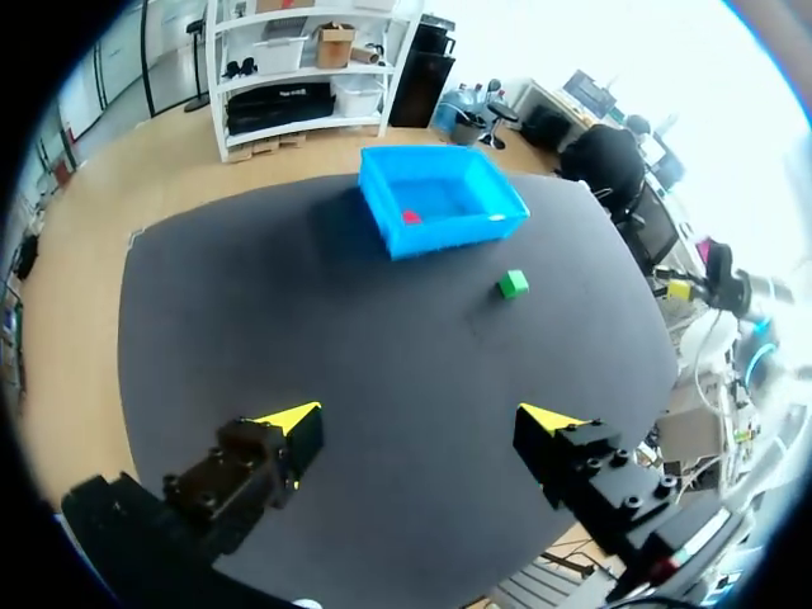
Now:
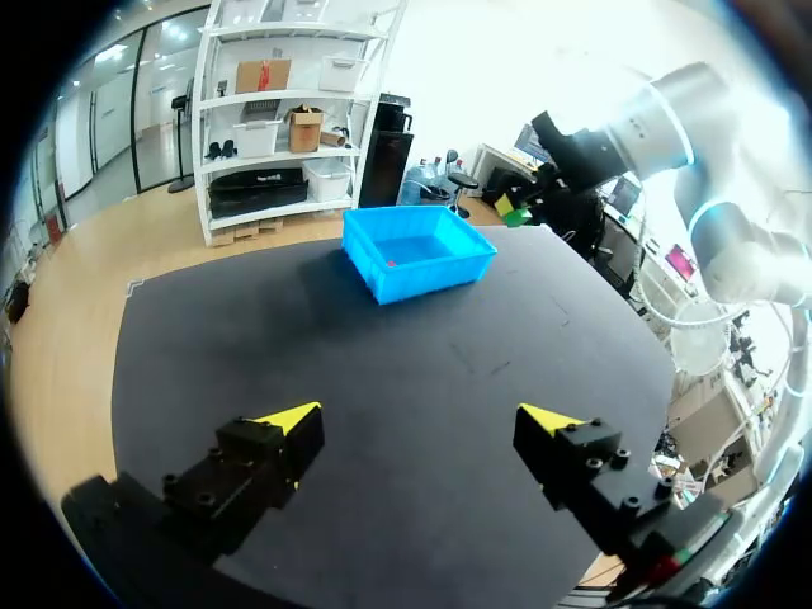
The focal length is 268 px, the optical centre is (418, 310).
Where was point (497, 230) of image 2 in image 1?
[533, 182]
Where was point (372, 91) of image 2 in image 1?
[413, 12]
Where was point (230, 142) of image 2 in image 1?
[250, 60]
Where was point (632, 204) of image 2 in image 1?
[674, 181]
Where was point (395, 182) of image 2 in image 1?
[430, 103]
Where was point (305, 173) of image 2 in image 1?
[332, 88]
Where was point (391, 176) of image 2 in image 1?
[426, 98]
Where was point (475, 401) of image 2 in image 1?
[477, 382]
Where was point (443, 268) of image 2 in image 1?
[466, 227]
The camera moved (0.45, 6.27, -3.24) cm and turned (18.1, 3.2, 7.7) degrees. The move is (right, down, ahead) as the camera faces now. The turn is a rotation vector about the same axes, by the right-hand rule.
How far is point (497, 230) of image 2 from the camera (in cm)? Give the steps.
Same point in image 1: (533, 182)
Lens distortion: too large to triangulate
Estimated depth ~ 70.0 cm
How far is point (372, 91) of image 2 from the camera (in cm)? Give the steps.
Same point in image 1: (413, 12)
Lens distortion: too large to triangulate
Estimated depth ~ 133.0 cm
